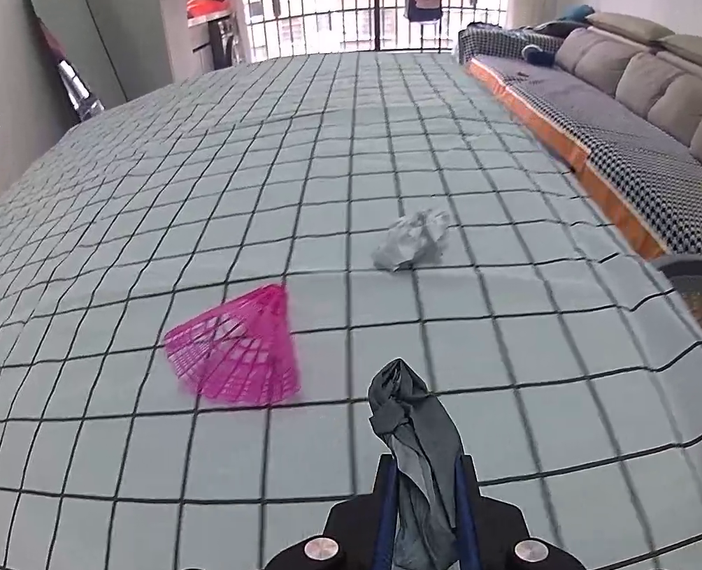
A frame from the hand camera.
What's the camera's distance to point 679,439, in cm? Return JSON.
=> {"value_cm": 15.0}
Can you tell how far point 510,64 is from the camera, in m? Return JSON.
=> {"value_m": 2.178}
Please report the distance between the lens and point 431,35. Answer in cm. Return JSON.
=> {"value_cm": 341.4}
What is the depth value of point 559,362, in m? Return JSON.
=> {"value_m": 0.194}
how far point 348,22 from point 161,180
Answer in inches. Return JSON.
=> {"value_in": 147.6}
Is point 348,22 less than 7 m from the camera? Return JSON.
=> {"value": true}
